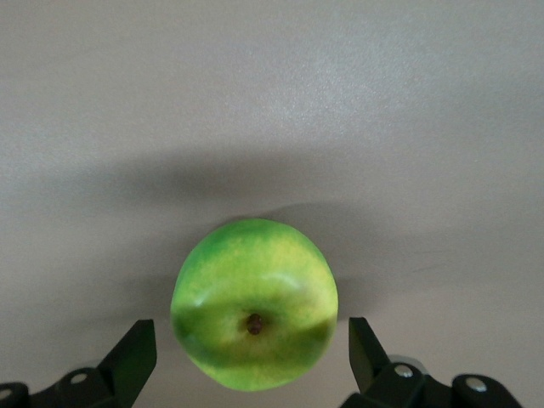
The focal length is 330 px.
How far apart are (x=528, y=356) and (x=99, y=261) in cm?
27.9

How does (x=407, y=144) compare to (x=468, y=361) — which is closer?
(x=407, y=144)

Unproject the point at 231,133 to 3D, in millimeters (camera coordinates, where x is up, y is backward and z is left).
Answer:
(40, -184, 24)

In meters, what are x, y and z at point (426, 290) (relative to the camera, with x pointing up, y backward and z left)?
(-0.052, -0.202, -0.094)

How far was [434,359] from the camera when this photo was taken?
0.696 feet

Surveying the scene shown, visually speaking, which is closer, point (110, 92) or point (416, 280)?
point (110, 92)

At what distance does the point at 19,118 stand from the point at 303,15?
16.7 cm

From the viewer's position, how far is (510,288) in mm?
201

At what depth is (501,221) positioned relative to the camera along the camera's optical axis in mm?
192

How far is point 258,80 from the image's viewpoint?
177mm

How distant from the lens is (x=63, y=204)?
0.637 feet

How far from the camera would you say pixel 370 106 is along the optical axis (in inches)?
7.06

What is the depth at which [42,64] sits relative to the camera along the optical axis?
0.582 ft

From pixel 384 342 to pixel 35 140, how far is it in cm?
24.4

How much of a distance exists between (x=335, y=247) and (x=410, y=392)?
0.107 m

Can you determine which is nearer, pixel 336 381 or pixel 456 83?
pixel 456 83

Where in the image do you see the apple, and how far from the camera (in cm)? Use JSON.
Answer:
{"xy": [254, 303], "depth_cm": 14.3}

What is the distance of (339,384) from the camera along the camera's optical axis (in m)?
0.217
